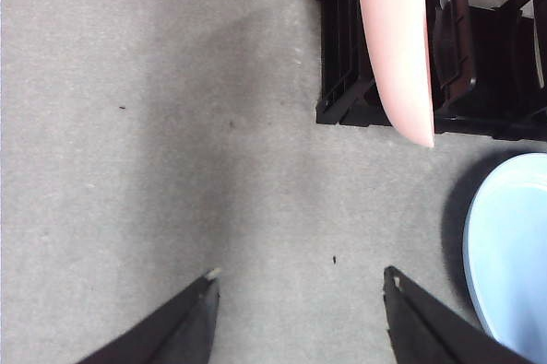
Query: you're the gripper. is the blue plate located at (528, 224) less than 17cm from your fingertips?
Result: nope
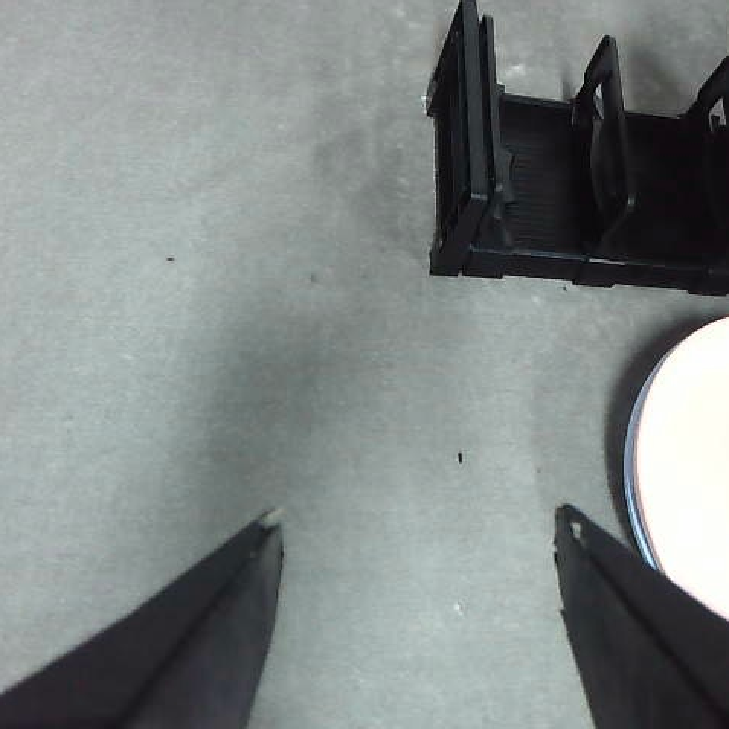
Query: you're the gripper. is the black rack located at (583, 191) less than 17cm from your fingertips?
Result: nope
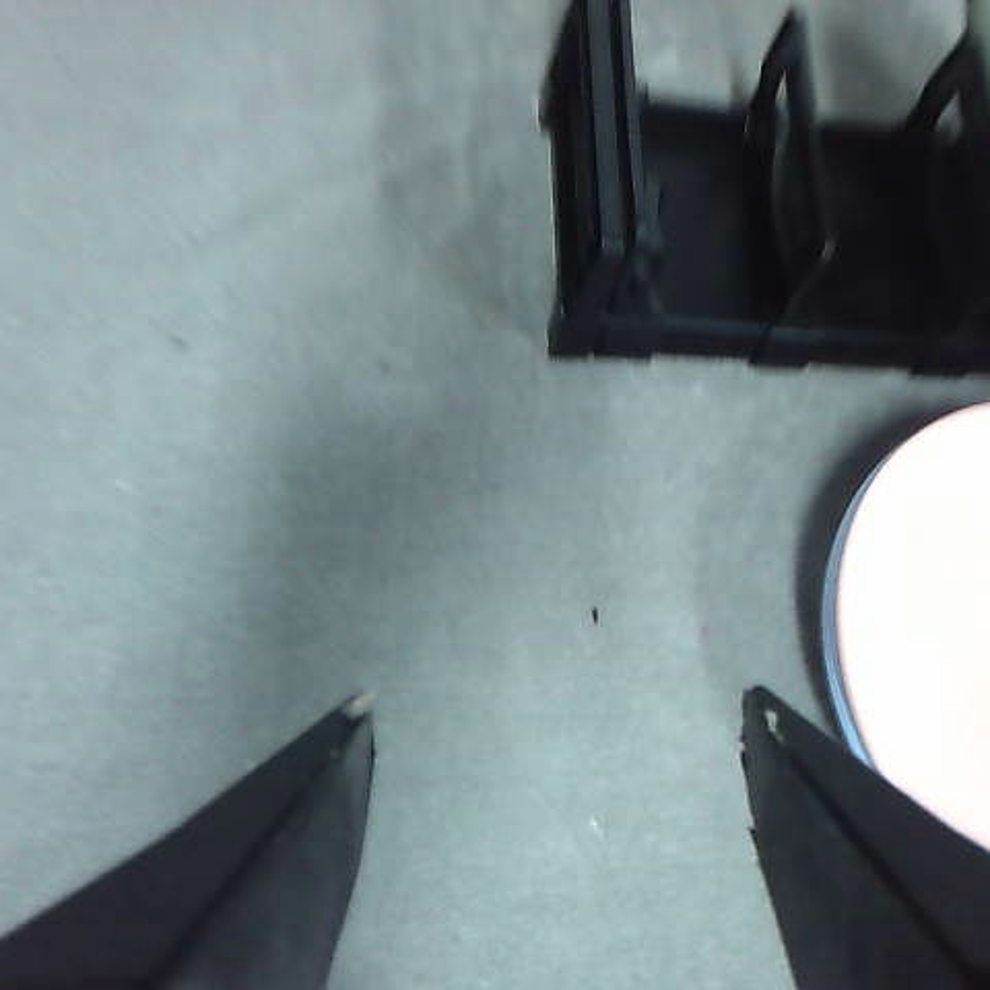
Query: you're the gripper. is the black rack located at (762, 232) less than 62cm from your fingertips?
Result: yep
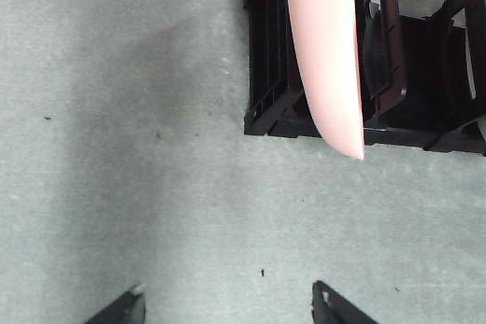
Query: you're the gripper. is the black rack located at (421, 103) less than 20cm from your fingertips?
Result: nope
